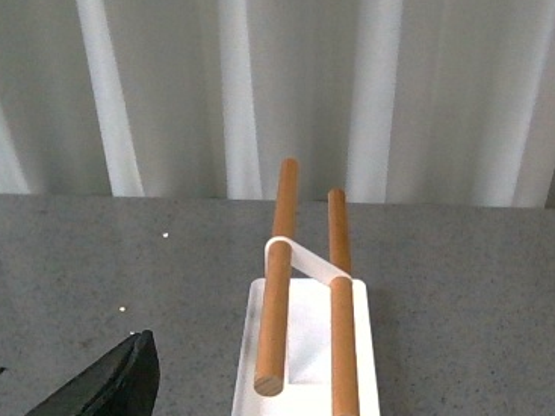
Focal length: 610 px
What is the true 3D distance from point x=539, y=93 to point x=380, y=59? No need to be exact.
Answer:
Around 177mm.
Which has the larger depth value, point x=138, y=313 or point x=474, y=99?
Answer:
Point x=474, y=99.
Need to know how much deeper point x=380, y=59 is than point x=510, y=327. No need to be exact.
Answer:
Around 106mm.
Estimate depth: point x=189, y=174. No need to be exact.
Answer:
Around 768mm.
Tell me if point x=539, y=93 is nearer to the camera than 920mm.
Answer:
Yes.
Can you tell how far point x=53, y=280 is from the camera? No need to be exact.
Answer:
Around 605mm.
